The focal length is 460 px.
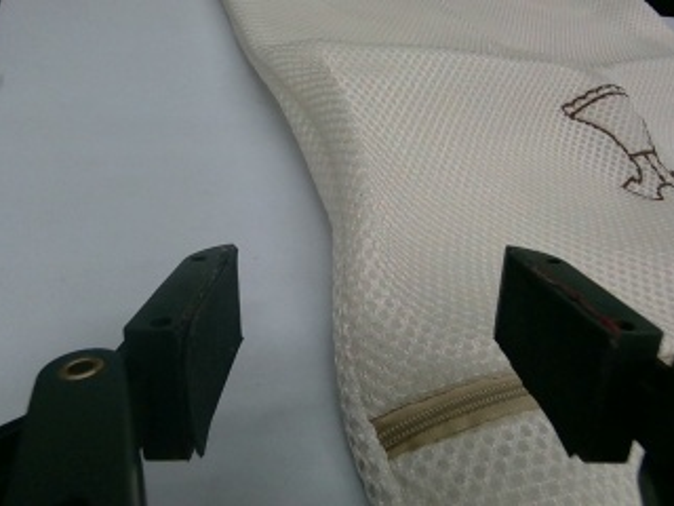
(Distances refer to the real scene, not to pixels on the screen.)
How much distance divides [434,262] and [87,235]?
0.12 meters

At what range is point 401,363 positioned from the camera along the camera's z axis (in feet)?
0.46

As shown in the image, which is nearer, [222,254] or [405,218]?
[222,254]

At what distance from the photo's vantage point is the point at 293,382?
0.13 m

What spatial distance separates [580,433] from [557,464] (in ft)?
0.19

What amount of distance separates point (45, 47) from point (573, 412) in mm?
257

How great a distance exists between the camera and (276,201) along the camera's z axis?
177 mm

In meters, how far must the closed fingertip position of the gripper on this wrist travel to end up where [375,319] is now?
0.04

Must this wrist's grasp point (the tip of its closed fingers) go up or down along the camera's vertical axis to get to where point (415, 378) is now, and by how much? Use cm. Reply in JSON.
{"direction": "down", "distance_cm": 2.9}

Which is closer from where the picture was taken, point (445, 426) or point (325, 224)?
point (445, 426)

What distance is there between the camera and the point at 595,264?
0.613 ft

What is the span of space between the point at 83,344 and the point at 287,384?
58 mm

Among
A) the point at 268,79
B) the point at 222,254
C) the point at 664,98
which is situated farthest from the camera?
the point at 664,98

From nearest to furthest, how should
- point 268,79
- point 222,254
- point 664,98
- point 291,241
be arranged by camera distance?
point 222,254 → point 291,241 → point 268,79 → point 664,98

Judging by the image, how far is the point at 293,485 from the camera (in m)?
0.11

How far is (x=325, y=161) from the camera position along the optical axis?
17.9 centimetres

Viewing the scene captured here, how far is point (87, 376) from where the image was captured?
61mm

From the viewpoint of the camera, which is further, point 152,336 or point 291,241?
point 291,241

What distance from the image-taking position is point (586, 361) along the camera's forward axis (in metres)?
0.07

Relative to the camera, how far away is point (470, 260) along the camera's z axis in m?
0.18

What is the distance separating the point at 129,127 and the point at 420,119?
0.13 meters

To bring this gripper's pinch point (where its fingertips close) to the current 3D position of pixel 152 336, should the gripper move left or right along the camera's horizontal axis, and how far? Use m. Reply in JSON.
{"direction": "left", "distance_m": 0.034}

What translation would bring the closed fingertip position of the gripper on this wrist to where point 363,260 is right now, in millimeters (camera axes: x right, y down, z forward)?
(2, -5, 49)

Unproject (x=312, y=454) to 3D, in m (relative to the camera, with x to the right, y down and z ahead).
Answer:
(-0.006, 0.053, 0.120)

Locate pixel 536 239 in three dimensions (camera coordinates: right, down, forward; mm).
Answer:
(83, -6, 191)

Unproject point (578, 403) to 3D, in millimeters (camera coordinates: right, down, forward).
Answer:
(40, 25, 76)

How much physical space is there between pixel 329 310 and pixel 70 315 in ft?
0.25
